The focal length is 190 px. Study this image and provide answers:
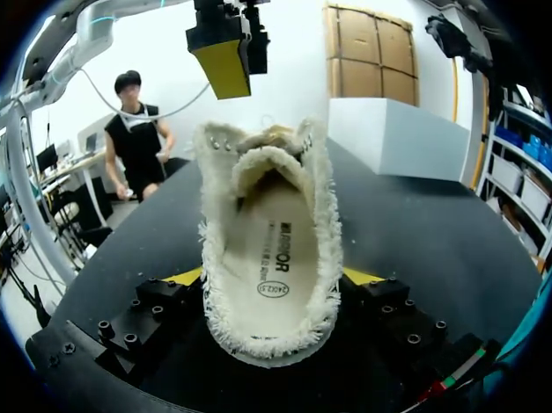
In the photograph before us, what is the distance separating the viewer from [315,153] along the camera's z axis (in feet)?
0.339

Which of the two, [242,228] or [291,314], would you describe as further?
[242,228]

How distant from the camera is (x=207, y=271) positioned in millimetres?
81

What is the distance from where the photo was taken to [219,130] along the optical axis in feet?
0.429

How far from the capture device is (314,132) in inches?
4.21

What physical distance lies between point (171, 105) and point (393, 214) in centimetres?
173.9

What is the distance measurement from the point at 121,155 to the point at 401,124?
1.353m

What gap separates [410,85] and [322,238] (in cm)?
174.0

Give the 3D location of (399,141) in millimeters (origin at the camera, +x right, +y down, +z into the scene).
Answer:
(222, -117, 268)

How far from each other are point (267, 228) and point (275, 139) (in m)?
0.087

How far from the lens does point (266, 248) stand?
0.113m

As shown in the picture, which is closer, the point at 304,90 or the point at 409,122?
the point at 409,122

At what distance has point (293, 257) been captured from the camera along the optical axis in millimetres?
109

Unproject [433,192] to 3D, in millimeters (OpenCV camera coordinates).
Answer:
(281, -23, 244)

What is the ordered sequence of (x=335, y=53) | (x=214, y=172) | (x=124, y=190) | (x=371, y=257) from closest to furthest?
1. (x=214, y=172)
2. (x=371, y=257)
3. (x=124, y=190)
4. (x=335, y=53)

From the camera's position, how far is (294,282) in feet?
0.313

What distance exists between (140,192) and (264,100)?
3.649 feet

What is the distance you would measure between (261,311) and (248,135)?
144 mm

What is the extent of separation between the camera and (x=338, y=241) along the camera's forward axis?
8.4cm

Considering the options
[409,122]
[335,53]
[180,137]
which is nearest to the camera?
[409,122]

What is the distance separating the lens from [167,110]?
128.0 cm

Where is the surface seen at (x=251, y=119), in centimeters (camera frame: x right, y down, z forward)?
(-19.6, -69.0, 136.9)

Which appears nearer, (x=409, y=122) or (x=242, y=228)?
(x=242, y=228)
